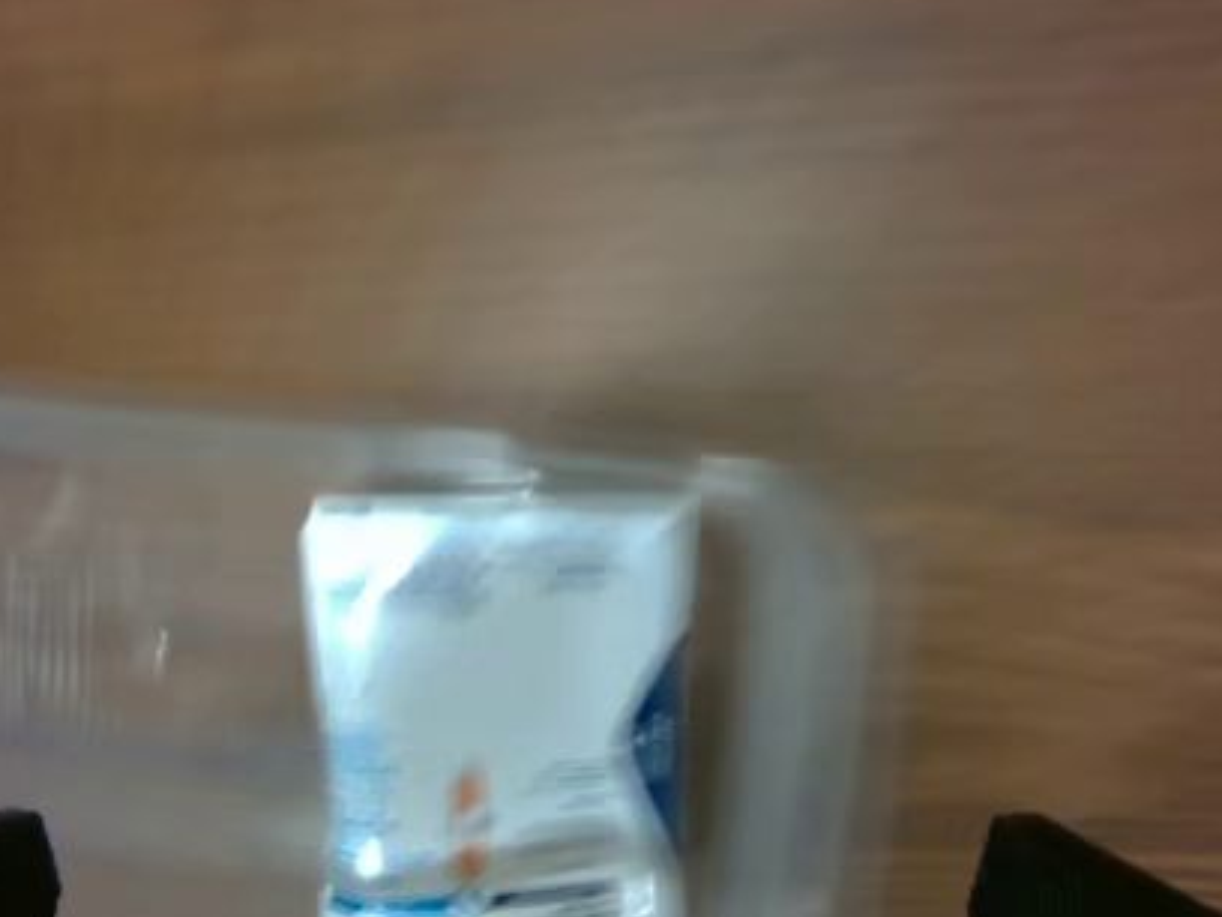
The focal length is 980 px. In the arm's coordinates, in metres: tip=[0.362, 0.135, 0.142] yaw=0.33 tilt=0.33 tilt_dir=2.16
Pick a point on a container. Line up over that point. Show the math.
Container: at (46, 627)
Spot straight below the gripper: (544, 644)
Offset right in the image ≈ -0.141 m
Offset up in the image ≈ -0.015 m
Image right, in the arm's axes = (cos(yaw), sin(yaw)) = (cos(0.33), sin(0.33)) = (0.946, 0.324)
Image up, in the arm's axes = (-sin(yaw), cos(yaw)) = (-0.324, 0.946)
Move = offset right × image right + offset up × image up = -0.141 × (0.946, 0.324) + (-0.015) × (-0.324, 0.946) = (-0.129, -0.060) m
Target = tip + move = (0.362, 0.135) + (-0.129, -0.060) = (0.233, 0.075) m
Length of the move = √((-0.129)² + (-0.060)²) = 0.142 m
Lined up already (within 0.02 m)? 0.142 ≥ 0.02, so no
